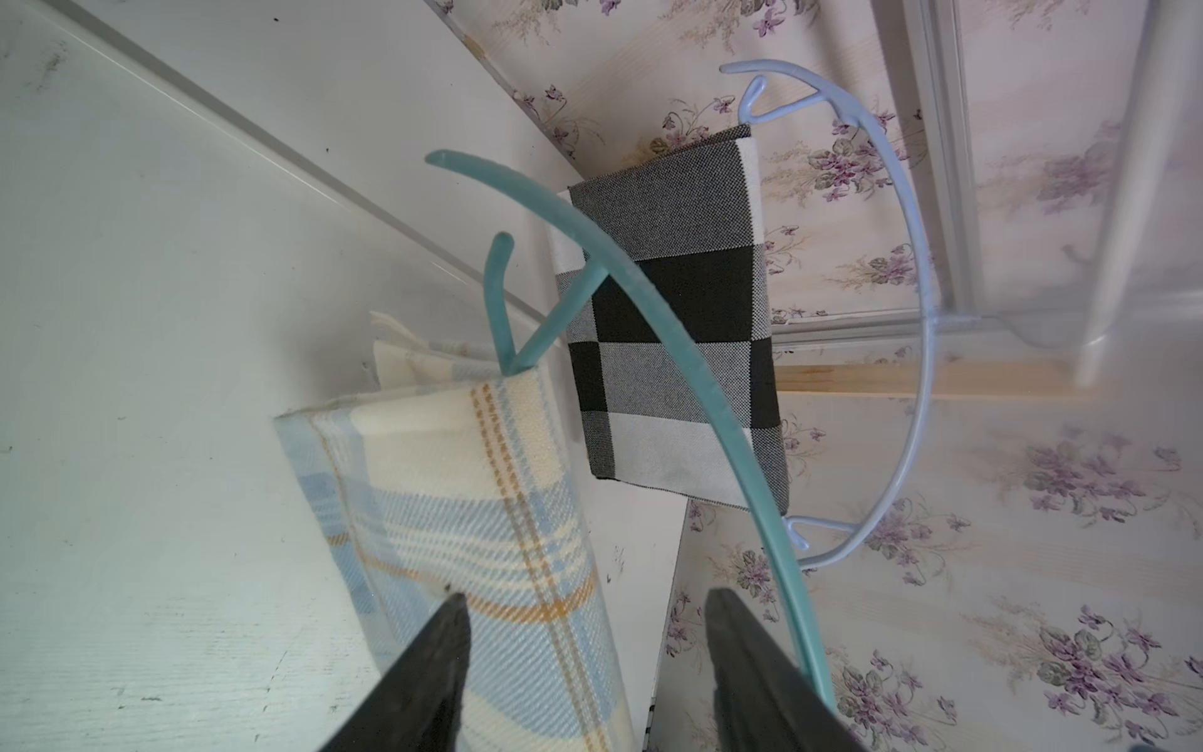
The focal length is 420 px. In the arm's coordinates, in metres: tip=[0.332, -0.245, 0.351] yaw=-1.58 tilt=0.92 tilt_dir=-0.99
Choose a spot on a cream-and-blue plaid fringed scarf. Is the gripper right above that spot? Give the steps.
Cream-and-blue plaid fringed scarf: pixel (440, 479)
Spot straight below the gripper: (430, 523)
Offset right in the image ≈ 0.002 m
Offset up in the image ≈ 0.015 m
Image right, in the arm's axes = (cos(yaw), sin(yaw)) = (cos(-1.58), sin(-1.58)) = (-0.009, -1.000)
Image up, in the arm's axes = (-sin(yaw), cos(yaw)) = (1.000, -0.009)
Move = offset right * image right + offset up * image up = 0.002 * (-0.009, -1.000) + 0.015 * (1.000, -0.009) = (0.015, -0.002) m
Goal = tip + move = (0.332, -0.245) + (0.015, -0.002) = (0.347, -0.247) m
Length of the move = sqrt(0.015^2 + (-0.002)^2) = 0.015 m
Lined up (within 0.02 m)? 0.015 < 0.02, so yes
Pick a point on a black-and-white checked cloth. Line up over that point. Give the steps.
Black-and-white checked cloth: pixel (678, 207)
Spot straight below the gripper: (430, 523)
Offset right in the image ≈ 0.235 m
Offset up in the image ≈ 0.173 m
Image right, in the arm's axes = (cos(yaw), sin(yaw)) = (cos(-1.58), sin(-1.58)) = (-0.009, -1.000)
Image up, in the arm's axes = (-sin(yaw), cos(yaw)) = (1.000, -0.009)
Move = offset right * image right + offset up * image up = 0.235 * (-0.009, -1.000) + 0.173 * (1.000, -0.009) = (0.171, -0.237) m
Goal = tip + move = (0.332, -0.245) + (0.171, -0.237) = (0.503, -0.482) m
Length of the move = sqrt(0.171^2 + (-0.237)^2) = 0.292 m
Lined up already (within 0.02 m)? 0.292 >= 0.02, so no
